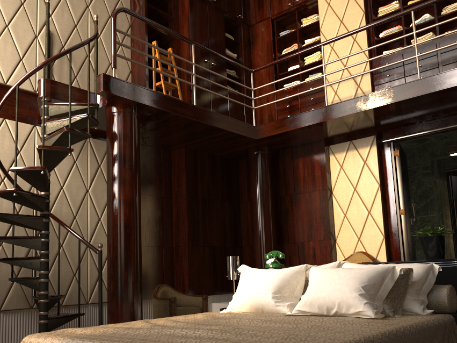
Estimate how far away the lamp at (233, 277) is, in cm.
368.4
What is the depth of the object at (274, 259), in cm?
375.0
